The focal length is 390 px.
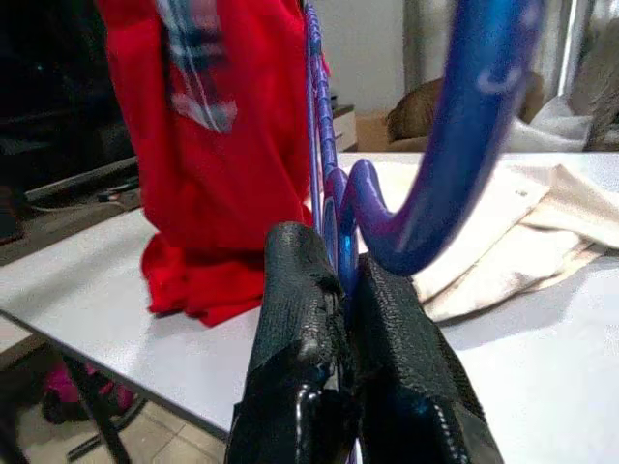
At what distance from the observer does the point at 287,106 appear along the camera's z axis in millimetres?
292

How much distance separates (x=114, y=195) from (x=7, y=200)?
25.4cm

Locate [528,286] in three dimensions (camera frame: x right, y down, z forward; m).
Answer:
(0.181, 0.048, 0.322)

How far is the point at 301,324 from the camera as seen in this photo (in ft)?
0.201

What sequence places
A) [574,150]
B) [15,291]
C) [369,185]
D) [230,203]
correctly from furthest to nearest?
[574,150] > [15,291] > [230,203] > [369,185]

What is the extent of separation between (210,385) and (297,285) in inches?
10.06

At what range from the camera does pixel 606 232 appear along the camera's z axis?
376 millimetres

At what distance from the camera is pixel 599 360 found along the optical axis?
0.268 m

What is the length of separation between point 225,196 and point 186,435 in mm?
944

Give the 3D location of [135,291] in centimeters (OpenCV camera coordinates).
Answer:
(-18.9, 6.8, 42.3)

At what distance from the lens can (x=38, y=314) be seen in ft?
1.349

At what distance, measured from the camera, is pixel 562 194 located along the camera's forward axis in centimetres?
39.1

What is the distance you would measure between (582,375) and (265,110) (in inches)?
11.02

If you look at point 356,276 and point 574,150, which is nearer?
point 356,276

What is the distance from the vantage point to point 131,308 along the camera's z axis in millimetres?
395

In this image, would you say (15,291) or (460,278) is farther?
(15,291)

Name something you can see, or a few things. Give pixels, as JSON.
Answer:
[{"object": "blue wire", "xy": [426, 174]}]

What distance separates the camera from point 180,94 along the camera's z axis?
29.6 cm
